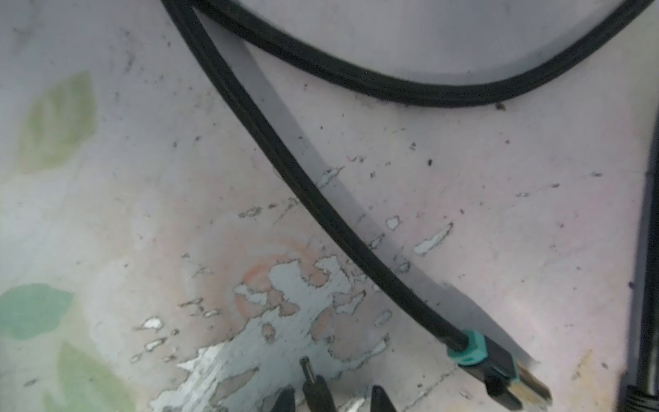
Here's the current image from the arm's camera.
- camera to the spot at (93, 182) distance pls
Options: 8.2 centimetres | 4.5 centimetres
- 8.2 centimetres
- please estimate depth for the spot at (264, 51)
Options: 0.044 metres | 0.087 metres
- 0.087 metres
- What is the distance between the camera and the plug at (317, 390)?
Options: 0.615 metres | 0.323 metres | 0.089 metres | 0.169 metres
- 0.089 metres
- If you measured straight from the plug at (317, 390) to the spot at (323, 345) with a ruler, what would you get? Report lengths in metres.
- 0.015 metres.
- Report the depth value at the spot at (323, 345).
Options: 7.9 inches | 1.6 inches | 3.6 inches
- 3.6 inches
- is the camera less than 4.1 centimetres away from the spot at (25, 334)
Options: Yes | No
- No
